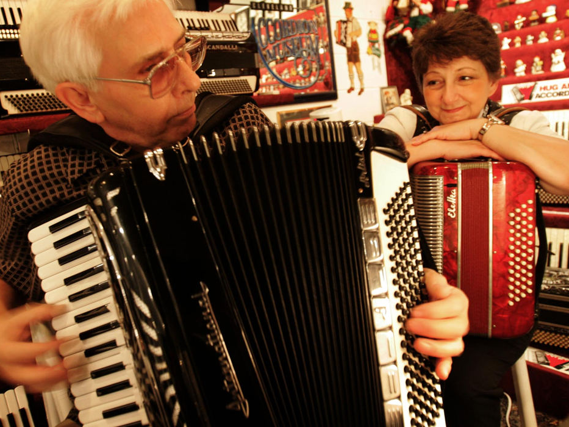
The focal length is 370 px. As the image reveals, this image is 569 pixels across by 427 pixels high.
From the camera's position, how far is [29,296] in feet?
3.67

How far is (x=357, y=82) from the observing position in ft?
10.7

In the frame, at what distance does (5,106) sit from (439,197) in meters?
1.60

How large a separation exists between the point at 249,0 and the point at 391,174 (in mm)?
2370

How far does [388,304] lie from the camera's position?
814 mm

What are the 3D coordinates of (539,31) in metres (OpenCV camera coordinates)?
(1.79, -1.28, 2.67)

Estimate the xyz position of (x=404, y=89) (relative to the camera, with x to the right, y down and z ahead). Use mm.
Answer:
(1162, -1203, 3653)

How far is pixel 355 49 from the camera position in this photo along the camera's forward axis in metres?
3.19

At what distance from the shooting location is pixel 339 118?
2869mm

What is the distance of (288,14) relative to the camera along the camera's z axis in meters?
2.87

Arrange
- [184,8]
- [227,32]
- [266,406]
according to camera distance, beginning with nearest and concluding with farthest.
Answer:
[266,406], [227,32], [184,8]

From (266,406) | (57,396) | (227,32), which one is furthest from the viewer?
(227,32)

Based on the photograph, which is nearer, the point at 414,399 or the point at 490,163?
the point at 414,399

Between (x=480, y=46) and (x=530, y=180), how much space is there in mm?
556

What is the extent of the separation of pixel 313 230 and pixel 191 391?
0.38 meters

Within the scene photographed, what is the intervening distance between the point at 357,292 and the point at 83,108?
846mm

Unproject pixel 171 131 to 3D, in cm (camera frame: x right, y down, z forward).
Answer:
(-31, -23, 103)

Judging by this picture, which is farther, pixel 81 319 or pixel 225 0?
pixel 225 0

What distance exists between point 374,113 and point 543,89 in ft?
4.25

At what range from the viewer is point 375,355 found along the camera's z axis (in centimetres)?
81

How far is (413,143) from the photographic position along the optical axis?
136 cm

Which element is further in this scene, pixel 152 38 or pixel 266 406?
pixel 152 38

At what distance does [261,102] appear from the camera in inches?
82.1
